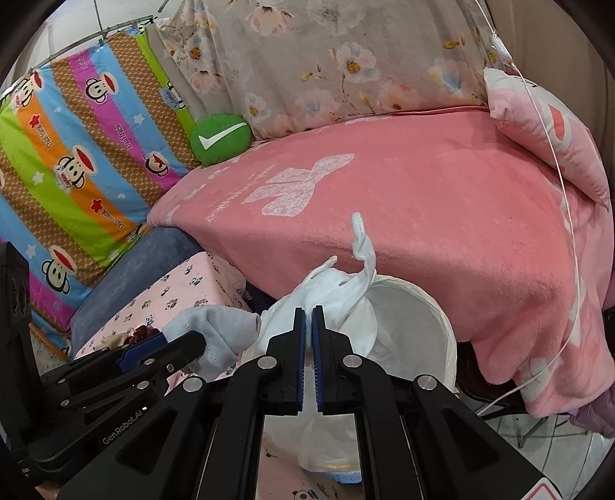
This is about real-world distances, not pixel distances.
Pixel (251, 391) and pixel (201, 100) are 57.4 inches apart.
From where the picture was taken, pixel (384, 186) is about 15.7 inches away.
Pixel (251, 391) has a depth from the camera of 2.6 inches.
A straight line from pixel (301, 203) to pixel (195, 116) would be 45.4 inches long.
